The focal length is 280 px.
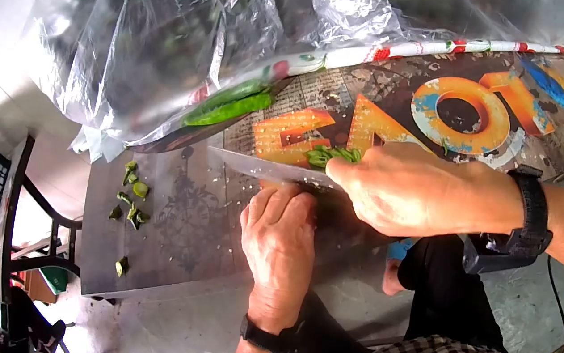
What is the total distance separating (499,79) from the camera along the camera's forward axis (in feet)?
1.06

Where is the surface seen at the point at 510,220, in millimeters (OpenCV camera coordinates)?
(144, 28, 130)

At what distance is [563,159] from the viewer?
0.24 meters

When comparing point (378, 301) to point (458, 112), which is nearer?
point (458, 112)

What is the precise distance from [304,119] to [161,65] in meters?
0.29

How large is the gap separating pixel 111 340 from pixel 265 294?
4.777 feet

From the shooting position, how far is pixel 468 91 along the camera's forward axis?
32.7cm

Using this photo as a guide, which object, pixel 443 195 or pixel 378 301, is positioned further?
pixel 378 301

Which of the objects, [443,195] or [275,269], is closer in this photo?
[443,195]

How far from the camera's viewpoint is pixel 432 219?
0.528ft

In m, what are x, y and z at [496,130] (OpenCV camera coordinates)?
(0.290, -0.068, 0.289)

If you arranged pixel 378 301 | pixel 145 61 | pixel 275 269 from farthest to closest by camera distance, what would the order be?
pixel 378 301 > pixel 145 61 > pixel 275 269

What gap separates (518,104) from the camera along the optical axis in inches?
11.60

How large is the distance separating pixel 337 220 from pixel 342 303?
2.456 ft

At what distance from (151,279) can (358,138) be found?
0.34 meters

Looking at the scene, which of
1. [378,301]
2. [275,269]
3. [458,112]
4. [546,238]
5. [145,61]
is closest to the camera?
[546,238]

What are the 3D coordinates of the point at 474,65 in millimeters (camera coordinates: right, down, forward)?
(311, -195, 350)

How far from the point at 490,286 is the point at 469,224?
37.99 inches

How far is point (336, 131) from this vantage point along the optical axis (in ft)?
1.16

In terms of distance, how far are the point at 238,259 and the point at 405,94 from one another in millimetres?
318

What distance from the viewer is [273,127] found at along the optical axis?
1.266 feet

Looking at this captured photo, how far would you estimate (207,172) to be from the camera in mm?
381

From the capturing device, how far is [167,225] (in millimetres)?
364
